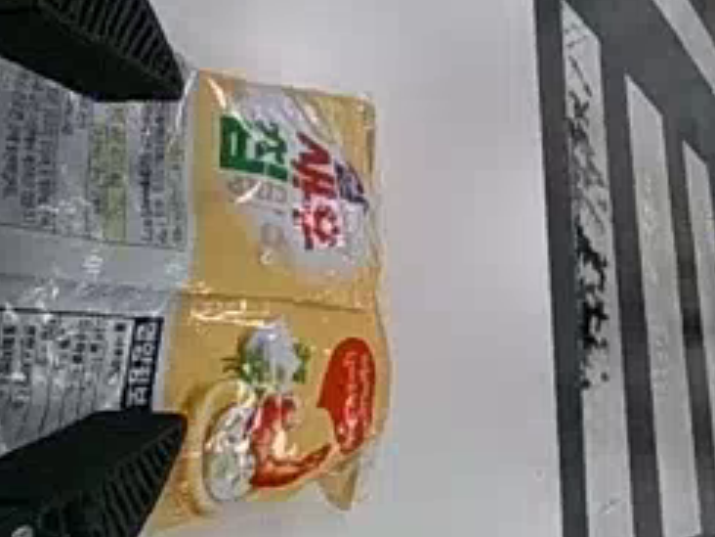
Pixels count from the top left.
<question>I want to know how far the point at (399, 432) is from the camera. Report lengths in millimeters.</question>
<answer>354</answer>
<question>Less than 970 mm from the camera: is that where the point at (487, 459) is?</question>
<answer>yes</answer>
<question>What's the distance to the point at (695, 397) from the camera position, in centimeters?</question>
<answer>319.8</answer>
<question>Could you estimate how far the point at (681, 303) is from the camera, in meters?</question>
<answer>3.239</answer>
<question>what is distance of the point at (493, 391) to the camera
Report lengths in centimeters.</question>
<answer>42.7</answer>
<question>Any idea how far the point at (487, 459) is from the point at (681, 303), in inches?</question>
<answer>128.5</answer>
